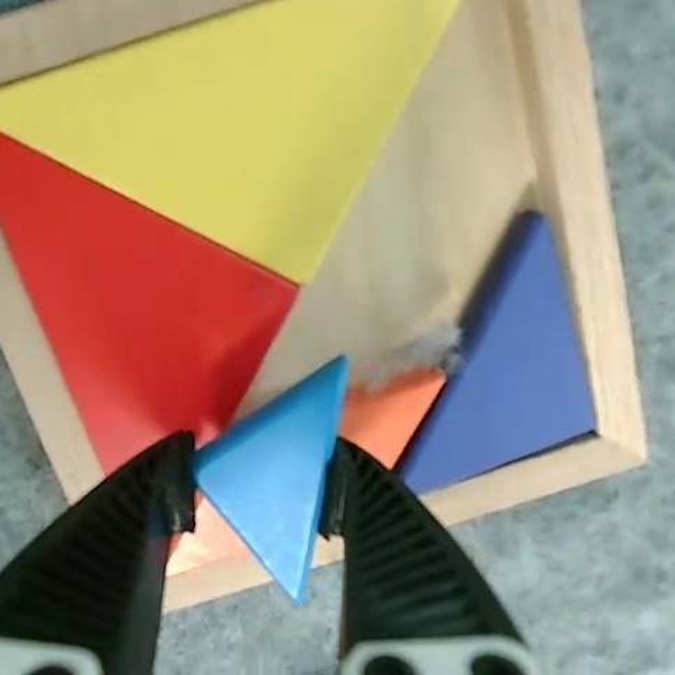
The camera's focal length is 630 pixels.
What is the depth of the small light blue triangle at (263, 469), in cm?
11.1
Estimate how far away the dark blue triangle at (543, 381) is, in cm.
13.9
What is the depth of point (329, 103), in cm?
11.3
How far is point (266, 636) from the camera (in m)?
0.152
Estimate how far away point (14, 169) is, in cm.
11.1
